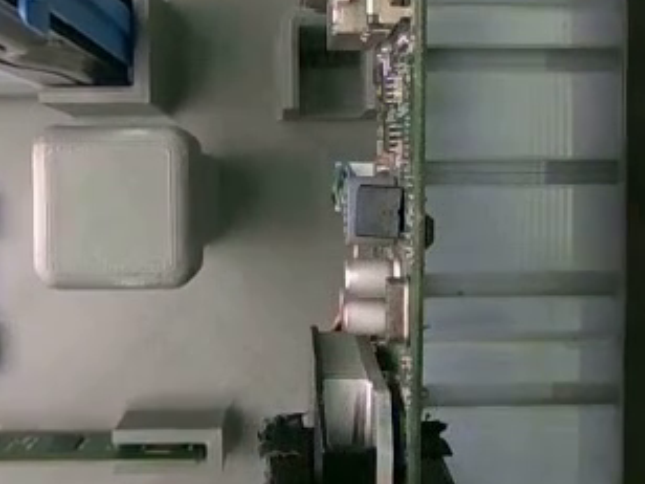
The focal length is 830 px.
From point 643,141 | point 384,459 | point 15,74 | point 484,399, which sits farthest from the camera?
point 484,399

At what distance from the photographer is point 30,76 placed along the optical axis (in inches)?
8.67

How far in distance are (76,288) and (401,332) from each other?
5.8 cm

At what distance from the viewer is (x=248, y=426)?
0.951ft

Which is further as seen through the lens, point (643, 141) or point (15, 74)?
point (643, 141)

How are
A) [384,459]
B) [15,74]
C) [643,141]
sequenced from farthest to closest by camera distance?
[643,141] > [15,74] > [384,459]

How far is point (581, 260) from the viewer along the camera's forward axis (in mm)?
295

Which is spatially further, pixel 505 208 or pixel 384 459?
pixel 505 208

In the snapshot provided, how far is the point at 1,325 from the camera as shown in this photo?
28.5 cm

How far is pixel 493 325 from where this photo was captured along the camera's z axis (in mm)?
296

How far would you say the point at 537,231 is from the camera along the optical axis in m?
0.294

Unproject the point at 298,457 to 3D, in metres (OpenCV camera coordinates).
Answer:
(-0.004, 0.034, 0.132)

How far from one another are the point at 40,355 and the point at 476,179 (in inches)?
6.47

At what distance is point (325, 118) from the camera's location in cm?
27.6

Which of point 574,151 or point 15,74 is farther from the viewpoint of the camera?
point 574,151

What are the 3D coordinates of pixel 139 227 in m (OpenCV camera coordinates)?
(-0.032, -0.003, 0.145)

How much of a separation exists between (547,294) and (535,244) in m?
0.019

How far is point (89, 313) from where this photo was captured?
0.286 metres

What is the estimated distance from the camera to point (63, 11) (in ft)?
0.578

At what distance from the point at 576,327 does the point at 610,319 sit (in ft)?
0.040

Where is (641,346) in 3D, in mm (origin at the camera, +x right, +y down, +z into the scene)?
(108, 35, 282)

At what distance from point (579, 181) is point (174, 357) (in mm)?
155

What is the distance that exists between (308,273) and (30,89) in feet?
0.360
